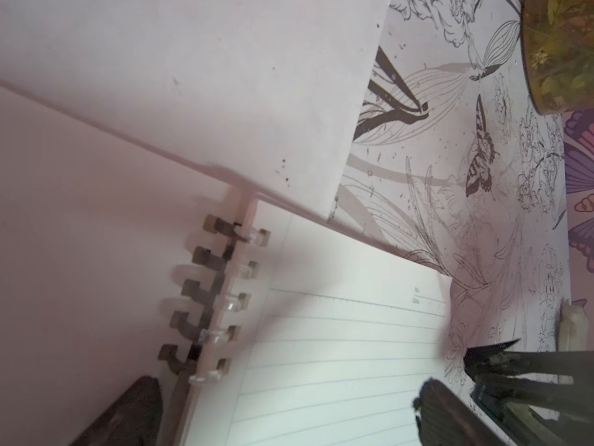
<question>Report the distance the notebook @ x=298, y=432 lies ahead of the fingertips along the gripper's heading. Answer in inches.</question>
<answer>0.7 inches</answer>
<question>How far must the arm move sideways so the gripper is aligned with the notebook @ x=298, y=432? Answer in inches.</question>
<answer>right by 0.1 inches</answer>
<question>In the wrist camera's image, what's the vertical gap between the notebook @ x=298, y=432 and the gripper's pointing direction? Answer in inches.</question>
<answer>down by 1.7 inches</answer>
